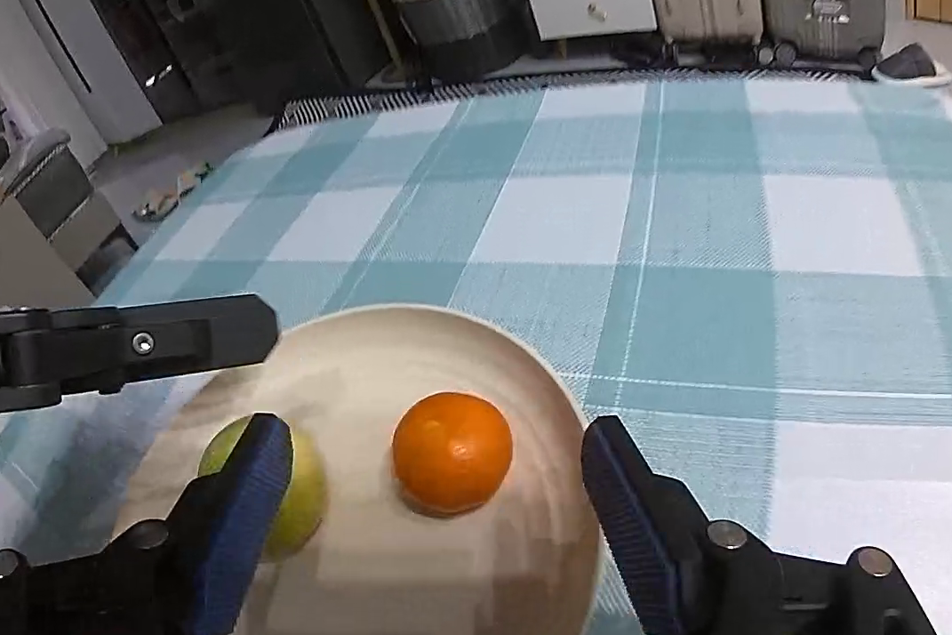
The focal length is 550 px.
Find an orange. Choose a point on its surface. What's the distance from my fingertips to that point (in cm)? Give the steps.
Where the fingertips would meet: at (440, 444), depth ≈ 12.9 cm
Orange: at (452, 446), depth ≈ 16.1 cm
Ahead = object depth - fingertip depth = 16.1 - 12.9 = 3.2 cm
Right of the fingertips ≈ 0.4 cm
Down from the fingertips ≈ 1.0 cm
Distance = √(ahead² + right² + down²) = √(3.2² + 0.4² + 1.0²) = 3.4 cm
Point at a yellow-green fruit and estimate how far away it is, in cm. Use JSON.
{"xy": [304, 502], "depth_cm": 17.2}
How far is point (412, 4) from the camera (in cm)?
144.7
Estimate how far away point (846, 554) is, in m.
0.12
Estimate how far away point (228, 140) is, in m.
2.00
